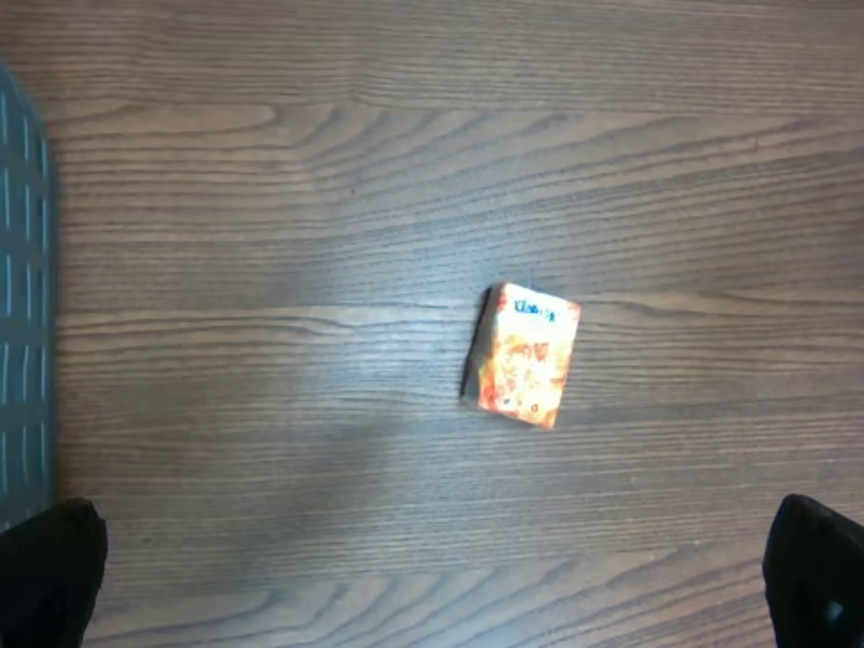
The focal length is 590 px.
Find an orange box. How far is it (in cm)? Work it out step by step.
Pixel: (526, 333)
Endpoints: (505, 414), (540, 294)
Size in pixels = sqrt((540 - 505)^2 + (414 - 294)^2) = 125 px
True size ≈ 7.2 cm
Distance from the camera = focal length * true size / size in pixels = 590 * 7.2 / 125 = 34.0 cm
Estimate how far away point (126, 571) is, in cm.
32.2
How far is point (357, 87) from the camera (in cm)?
36.0
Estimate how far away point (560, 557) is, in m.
0.359
